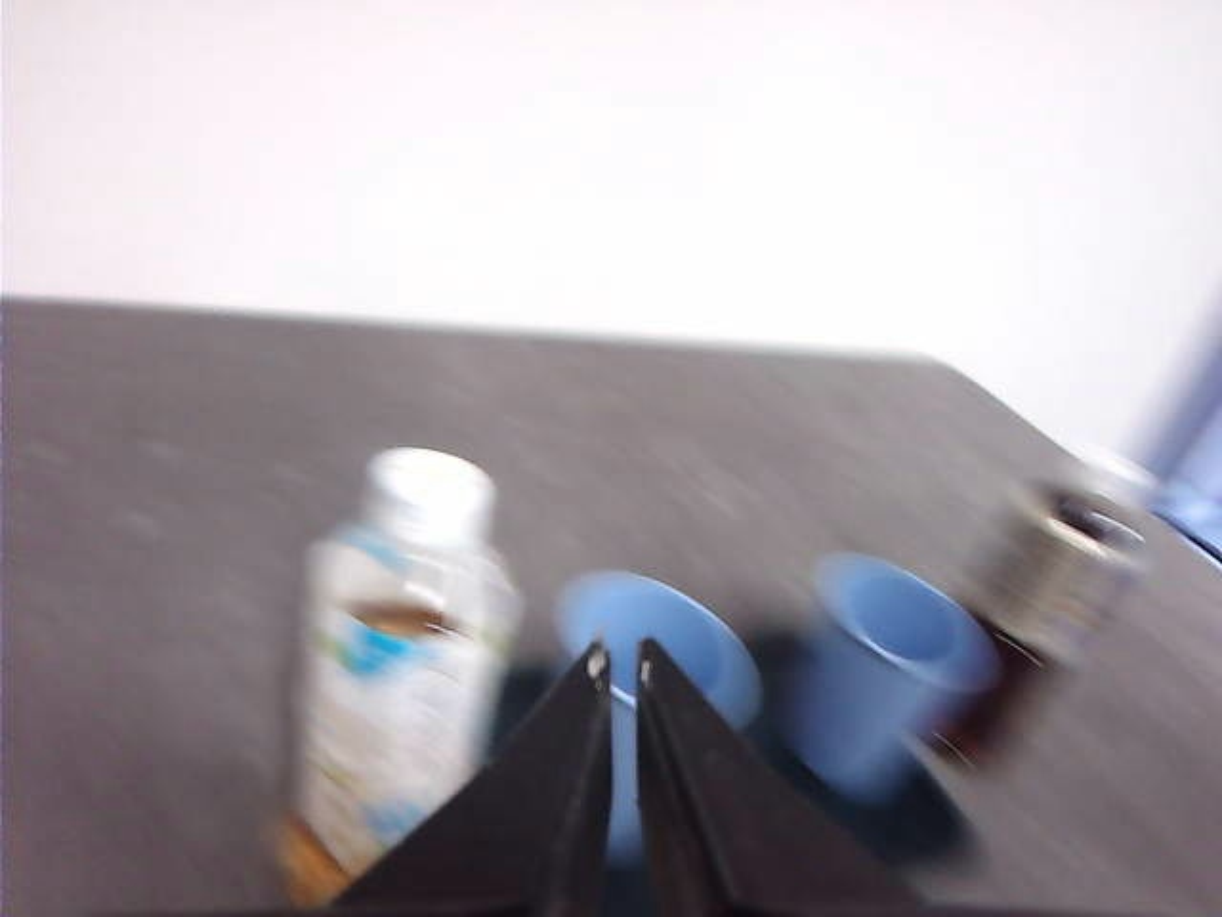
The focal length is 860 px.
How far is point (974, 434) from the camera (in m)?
1.019
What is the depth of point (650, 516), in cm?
68.5
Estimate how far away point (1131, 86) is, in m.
1.080
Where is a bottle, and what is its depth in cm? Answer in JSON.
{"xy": [413, 610], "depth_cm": 28.4}
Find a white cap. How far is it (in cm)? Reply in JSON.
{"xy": [426, 497], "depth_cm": 27.8}
